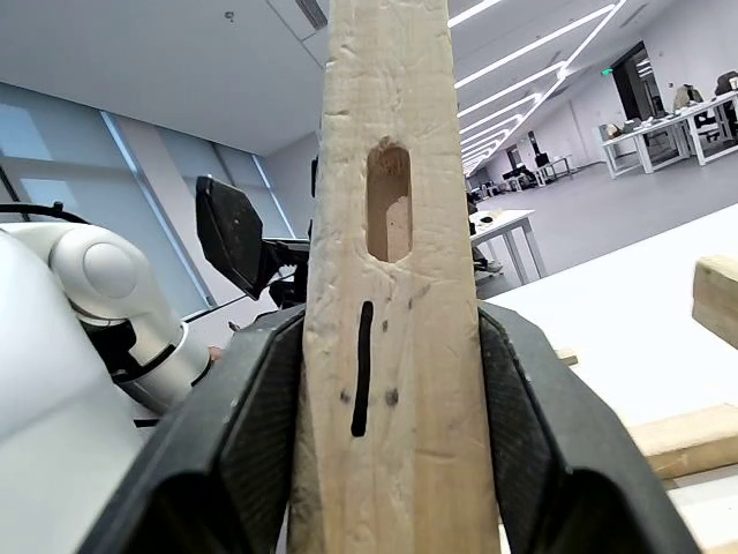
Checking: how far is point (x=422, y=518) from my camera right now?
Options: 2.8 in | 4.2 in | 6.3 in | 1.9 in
2.8 in
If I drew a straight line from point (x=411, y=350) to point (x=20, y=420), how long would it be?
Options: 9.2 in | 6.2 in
9.2 in
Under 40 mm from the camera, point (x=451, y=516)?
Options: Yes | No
No
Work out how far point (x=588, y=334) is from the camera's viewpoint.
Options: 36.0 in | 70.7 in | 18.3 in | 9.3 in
18.3 in
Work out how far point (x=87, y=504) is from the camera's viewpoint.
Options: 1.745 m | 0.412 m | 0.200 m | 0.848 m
0.200 m
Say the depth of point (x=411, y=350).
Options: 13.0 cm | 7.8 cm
7.8 cm
